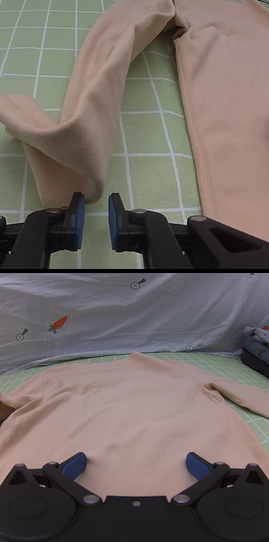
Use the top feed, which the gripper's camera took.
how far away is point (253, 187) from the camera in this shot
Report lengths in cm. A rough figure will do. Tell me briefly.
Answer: Seen from the camera, point (253, 187) lies at a depth of 23 cm.
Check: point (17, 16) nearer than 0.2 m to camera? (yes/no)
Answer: No.
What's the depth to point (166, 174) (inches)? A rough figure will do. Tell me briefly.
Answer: Point (166, 174) lies at roughly 8 in from the camera.
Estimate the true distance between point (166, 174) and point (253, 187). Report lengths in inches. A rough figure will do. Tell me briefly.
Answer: Going straight from point (166, 174) to point (253, 187) covers 3 in.
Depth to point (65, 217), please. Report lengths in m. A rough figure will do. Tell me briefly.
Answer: Point (65, 217) sits 0.10 m from the camera.
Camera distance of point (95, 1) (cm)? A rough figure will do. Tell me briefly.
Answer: The depth of point (95, 1) is 38 cm.
